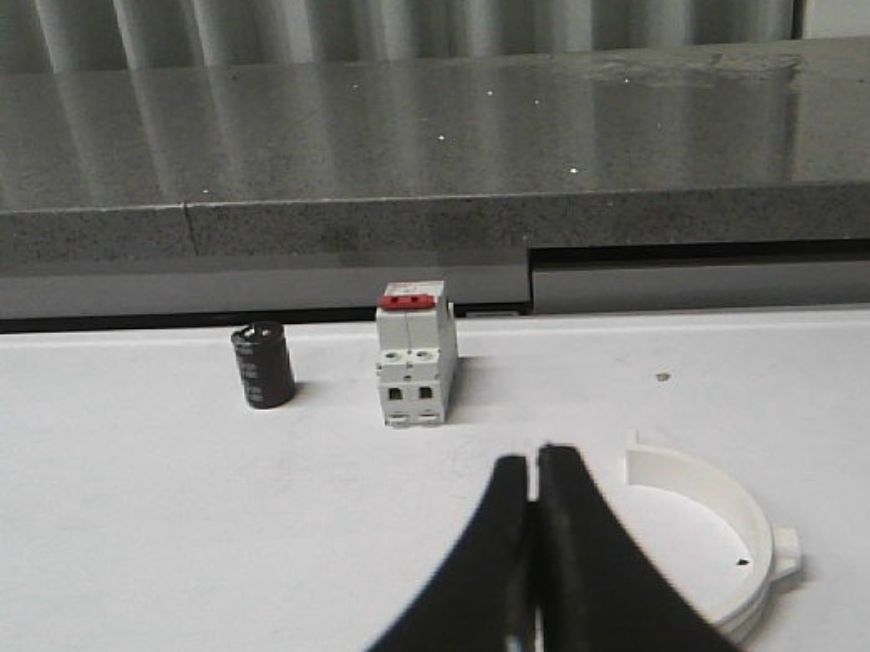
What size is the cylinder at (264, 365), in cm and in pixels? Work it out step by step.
True size ≈ 5.1 cm
Edges: (255, 323), (274, 405)
Size in the image = √((274 - 255)² + (405 - 323)²) = 84 px
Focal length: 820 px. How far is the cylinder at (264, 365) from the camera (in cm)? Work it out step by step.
Depth = focal length · true size / size in the image = 820 · 5.1 / 84 = 49.8 cm
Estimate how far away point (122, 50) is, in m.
1.13
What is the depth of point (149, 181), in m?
0.61
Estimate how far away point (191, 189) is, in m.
0.59
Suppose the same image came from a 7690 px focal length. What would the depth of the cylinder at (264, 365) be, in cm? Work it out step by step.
Depth = focal length · true size / size in the image = 7690 · 5.1 / 84 = 466.9 cm
